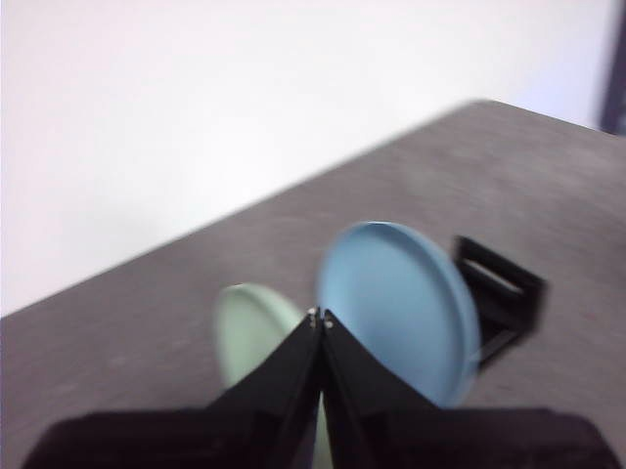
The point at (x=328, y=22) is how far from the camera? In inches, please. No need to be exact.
30 inches
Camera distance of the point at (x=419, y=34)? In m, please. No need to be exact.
0.89 metres
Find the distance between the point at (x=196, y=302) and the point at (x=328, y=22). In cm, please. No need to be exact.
51 centimetres
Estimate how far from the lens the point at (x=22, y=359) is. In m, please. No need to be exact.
0.61 metres
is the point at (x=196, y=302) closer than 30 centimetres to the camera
no
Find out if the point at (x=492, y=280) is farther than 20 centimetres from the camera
yes
